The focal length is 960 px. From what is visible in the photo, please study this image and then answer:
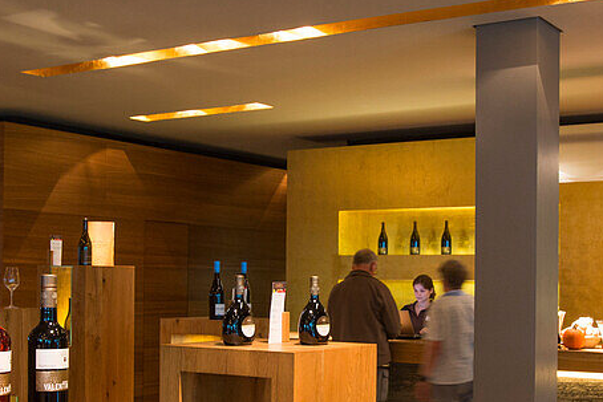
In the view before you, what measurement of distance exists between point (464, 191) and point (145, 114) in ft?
9.56

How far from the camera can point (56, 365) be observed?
2290 millimetres

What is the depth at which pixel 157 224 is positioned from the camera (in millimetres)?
9701

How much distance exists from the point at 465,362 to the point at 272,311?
11.7ft

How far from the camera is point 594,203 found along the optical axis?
8335mm

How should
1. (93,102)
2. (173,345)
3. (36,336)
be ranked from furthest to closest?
(93,102)
(173,345)
(36,336)

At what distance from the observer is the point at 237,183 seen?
10724 millimetres

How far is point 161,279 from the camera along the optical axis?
9.68 m

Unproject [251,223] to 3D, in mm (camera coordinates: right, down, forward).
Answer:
(-557, 265, 10885)

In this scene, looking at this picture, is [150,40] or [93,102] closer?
[150,40]

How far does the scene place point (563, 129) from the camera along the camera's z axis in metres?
6.89

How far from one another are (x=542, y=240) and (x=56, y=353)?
3536mm

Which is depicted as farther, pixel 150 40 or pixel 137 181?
pixel 137 181

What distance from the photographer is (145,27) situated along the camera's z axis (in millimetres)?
5643

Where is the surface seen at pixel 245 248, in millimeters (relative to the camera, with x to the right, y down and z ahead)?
(-630, 547, 10826)

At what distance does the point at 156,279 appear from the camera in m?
9.63

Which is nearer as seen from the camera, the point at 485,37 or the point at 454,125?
the point at 485,37

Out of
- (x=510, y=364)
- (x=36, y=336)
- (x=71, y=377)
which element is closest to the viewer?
(x=36, y=336)

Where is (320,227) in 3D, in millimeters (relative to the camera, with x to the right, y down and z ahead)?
(191, 263, 9252)

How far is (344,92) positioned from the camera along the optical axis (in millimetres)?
7526

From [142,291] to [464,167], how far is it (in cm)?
342

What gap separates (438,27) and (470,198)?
2.93 meters

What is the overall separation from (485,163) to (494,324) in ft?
2.97
